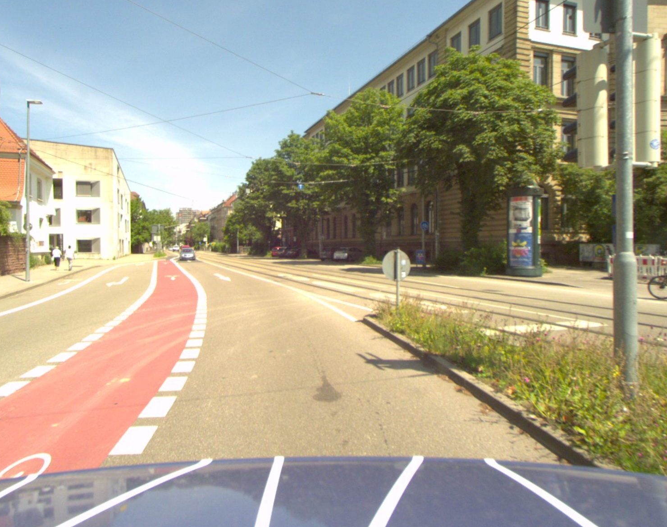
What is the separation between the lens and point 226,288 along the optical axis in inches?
642

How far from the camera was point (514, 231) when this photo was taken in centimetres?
2178

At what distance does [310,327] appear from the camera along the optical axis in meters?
8.66

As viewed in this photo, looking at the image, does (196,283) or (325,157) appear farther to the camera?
(325,157)

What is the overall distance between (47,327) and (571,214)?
29334 millimetres

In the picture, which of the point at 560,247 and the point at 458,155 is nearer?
the point at 458,155

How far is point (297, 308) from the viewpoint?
11124 mm

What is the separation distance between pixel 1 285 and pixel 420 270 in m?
22.8

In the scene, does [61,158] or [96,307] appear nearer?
[96,307]

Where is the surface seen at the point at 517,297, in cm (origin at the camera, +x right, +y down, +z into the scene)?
(568, 104, 1395)

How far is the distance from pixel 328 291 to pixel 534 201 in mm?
12532

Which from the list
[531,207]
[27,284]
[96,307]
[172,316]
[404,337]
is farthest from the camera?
[531,207]

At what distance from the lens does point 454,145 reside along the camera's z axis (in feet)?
69.7

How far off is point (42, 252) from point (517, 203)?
109ft

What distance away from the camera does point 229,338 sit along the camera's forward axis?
24.6ft

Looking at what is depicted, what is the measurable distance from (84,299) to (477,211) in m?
19.9

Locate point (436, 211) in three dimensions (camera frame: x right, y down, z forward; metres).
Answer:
(8.26, -4.33, 35.32)

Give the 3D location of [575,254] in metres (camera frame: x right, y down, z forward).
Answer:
(15.27, -0.67, 28.75)

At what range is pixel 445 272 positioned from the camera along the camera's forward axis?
2500 centimetres

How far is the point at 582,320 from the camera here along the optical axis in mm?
9732

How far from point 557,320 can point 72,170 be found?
51643 mm

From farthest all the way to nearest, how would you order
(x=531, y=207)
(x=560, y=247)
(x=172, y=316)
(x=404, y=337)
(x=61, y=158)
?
(x=61, y=158) > (x=560, y=247) > (x=531, y=207) > (x=172, y=316) > (x=404, y=337)

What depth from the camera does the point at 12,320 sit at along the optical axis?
9620mm
